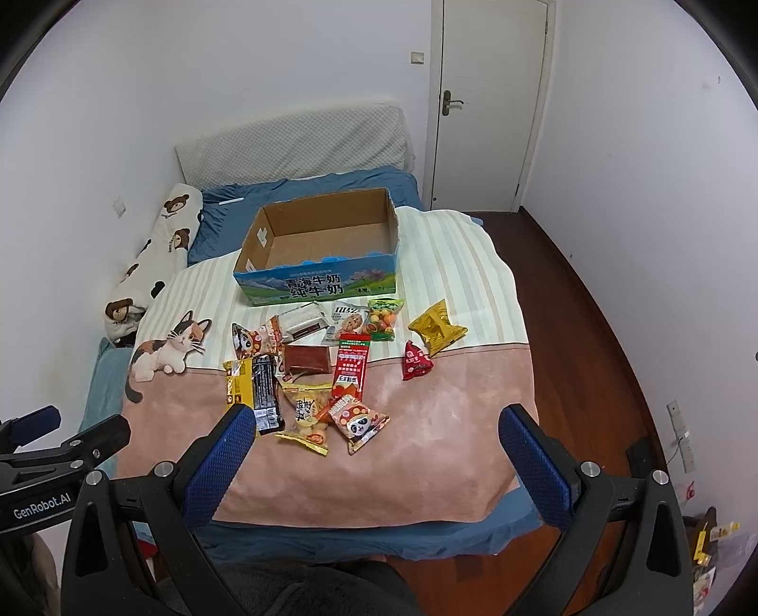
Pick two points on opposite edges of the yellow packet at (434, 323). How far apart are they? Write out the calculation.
Real size: about 7.8 cm
Edges: (425, 311), (450, 344)
Apparent size = sqrt((450 - 425)^2 + (344 - 311)^2) = 41 px
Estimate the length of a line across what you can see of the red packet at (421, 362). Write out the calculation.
Real size: about 5.3 cm
Edges: (403, 359), (433, 365)
Apparent size = sqrt((433 - 403)^2 + (365 - 359)^2) = 31 px
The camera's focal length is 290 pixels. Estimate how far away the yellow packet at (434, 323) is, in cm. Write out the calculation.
Distance from the camera = focal length * real size / apparent size = 290 * 7.8 / 41 = 55.2 cm
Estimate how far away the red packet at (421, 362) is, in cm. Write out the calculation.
Distance from the camera = focal length * real size / apparent size = 290 * 5.3 / 31 = 49.6 cm
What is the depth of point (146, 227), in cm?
117.3
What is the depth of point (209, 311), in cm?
61.2
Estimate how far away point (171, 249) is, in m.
1.193
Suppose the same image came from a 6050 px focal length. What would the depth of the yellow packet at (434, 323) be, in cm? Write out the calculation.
Distance from the camera = focal length * real size / apparent size = 6050 * 7.8 / 41 = 1151.0 cm
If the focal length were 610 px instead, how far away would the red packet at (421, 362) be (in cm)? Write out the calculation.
Distance from the camera = focal length * real size / apparent size = 610 * 5.3 / 31 = 104.3 cm
